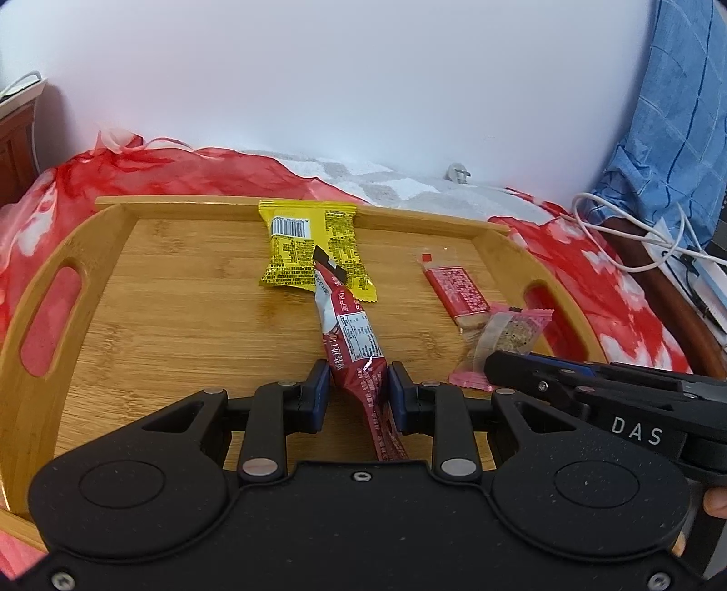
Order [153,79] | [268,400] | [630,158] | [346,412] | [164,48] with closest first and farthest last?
[268,400]
[346,412]
[164,48]
[153,79]
[630,158]

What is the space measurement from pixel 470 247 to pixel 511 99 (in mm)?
306

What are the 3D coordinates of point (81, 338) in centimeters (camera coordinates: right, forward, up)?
(-16.5, 14.8, -3.0)

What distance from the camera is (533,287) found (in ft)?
0.816

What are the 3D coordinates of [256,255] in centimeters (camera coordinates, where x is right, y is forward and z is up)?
(-7.3, 22.9, 2.2)

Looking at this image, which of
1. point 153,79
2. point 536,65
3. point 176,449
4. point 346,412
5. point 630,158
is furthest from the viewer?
point 630,158

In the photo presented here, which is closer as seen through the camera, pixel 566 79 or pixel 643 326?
pixel 643 326

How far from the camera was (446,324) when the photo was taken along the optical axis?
0.222 meters

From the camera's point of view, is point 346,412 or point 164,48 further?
point 164,48

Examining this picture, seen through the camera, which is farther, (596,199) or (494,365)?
(596,199)

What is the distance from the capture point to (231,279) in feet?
0.688

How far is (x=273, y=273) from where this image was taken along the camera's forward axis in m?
0.202

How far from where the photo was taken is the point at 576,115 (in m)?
0.442

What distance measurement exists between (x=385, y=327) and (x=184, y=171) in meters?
0.272

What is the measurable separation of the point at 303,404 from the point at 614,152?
681 mm

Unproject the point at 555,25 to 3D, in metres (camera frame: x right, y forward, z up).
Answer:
(0.289, 0.327, 0.389)

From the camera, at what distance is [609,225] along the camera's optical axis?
1.580 ft

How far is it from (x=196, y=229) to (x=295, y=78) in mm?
266

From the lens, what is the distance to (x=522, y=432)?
69mm

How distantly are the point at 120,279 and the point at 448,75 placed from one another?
0.453 metres

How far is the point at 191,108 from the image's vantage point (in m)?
0.370

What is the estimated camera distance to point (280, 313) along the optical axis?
0.199 m

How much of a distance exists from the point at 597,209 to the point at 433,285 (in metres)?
0.494
